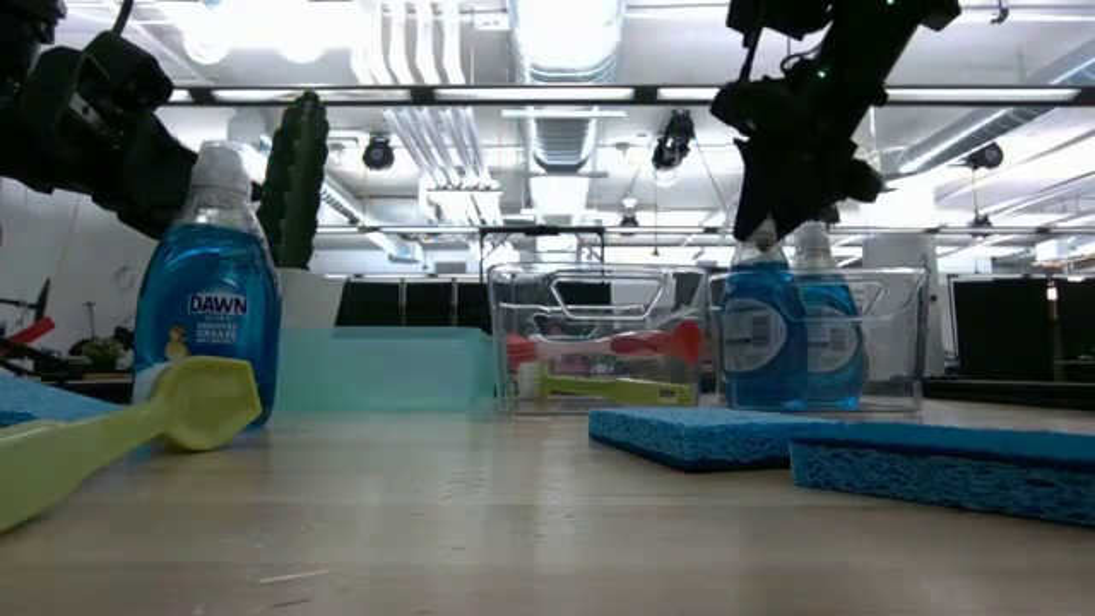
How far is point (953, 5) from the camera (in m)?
0.394
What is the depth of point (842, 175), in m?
0.486
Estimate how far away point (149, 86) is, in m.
0.402
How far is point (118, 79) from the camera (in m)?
0.376
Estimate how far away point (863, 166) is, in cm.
46.5
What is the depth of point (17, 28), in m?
0.365
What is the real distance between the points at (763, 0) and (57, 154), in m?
0.473
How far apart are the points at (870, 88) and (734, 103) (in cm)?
10.8
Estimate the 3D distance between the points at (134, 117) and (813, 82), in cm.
50.4
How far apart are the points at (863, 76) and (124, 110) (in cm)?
52.7
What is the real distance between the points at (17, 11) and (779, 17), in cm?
52.7
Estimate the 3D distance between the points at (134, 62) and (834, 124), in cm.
49.4
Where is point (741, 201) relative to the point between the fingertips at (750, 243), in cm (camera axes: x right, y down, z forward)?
-1.4, -3.2, -2.0
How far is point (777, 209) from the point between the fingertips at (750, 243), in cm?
4.1
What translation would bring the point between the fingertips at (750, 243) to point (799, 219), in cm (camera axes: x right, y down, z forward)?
3.8, -1.9, -1.0
